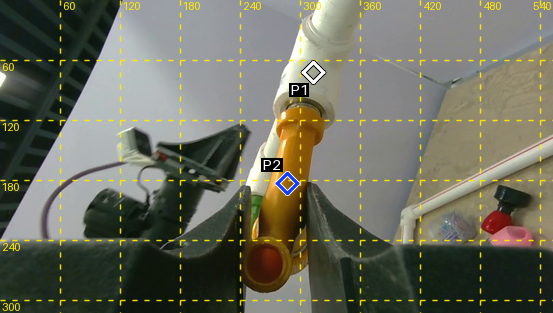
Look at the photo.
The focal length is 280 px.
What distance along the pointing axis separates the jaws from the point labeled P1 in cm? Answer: approximately 7.1 cm
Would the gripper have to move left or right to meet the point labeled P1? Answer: right
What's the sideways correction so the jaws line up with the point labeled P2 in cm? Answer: 0.4 cm right
